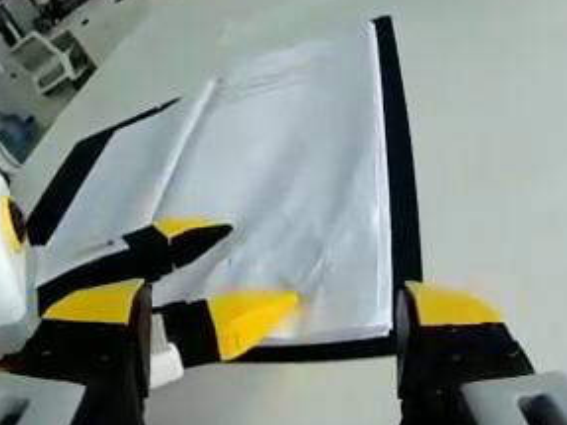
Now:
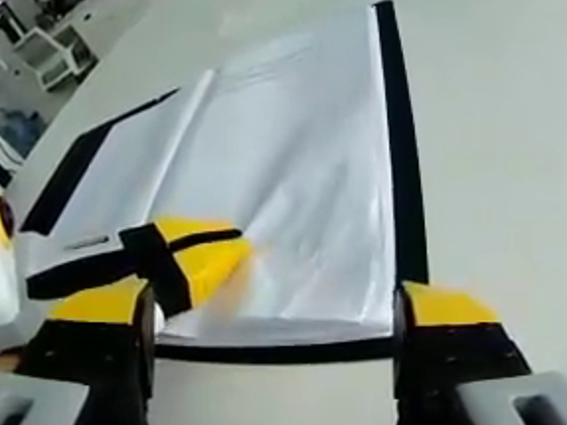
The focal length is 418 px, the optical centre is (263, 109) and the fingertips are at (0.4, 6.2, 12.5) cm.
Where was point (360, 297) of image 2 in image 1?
[361, 300]
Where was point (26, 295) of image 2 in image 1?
[36, 297]
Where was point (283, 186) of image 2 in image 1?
[284, 195]
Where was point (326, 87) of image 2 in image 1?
[327, 100]
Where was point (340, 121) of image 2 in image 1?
[340, 133]
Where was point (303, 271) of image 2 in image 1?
[305, 276]
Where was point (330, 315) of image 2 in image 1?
[332, 317]
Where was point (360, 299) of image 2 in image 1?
[361, 302]
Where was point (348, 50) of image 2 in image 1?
[348, 64]
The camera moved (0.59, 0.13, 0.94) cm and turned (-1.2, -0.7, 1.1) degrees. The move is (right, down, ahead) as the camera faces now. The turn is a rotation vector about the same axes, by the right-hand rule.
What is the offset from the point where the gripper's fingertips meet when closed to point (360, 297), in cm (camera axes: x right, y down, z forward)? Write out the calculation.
In image 1: (361, 300)
Lens distortion: too large to triangulate
Depth by eye ≈ 16.3 cm
Right of the camera ≈ 4.2 cm
Down from the camera ≈ 8.1 cm
Offset = (right, down, depth) - fingertips = (4.2, 8.1, 16.3) - (0.4, 6.2, 12.5) = (3.8, 1.9, 3.8) cm
Between the fingers? no
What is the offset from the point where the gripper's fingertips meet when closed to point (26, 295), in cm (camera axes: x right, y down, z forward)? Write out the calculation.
In image 1: (36, 297)
Lens distortion: too large to triangulate
Depth by eye ≈ 16.1 cm
Right of the camera ≈ -11.2 cm
Down from the camera ≈ 8.8 cm
Offset = (right, down, depth) - fingertips = (-11.2, 8.8, 16.1) - (0.4, 6.2, 12.5) = (-11.6, 2.6, 3.6) cm
Between the fingers? no
